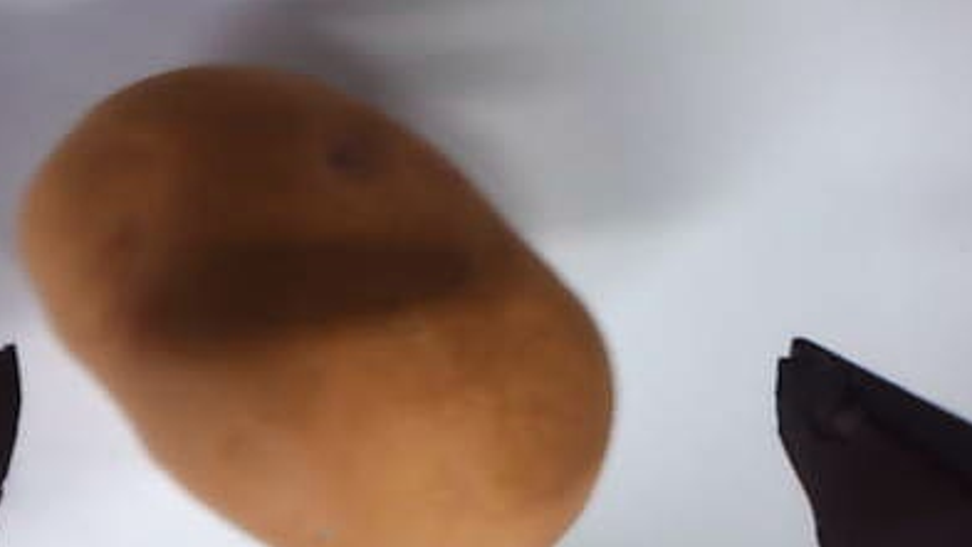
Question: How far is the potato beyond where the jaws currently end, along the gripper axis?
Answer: 1.1 centimetres.

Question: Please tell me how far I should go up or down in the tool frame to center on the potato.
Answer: 0.1 centimetres up.

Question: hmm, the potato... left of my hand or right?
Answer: Left.

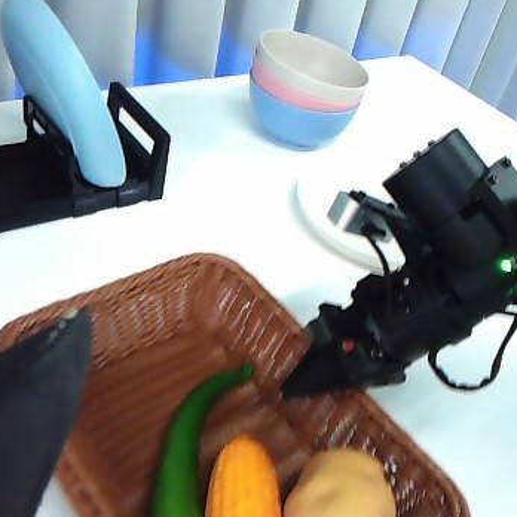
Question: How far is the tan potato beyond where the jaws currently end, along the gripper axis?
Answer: 18.8 centimetres.

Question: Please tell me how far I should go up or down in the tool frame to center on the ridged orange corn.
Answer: 23.7 centimetres down.

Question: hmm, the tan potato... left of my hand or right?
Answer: Right.

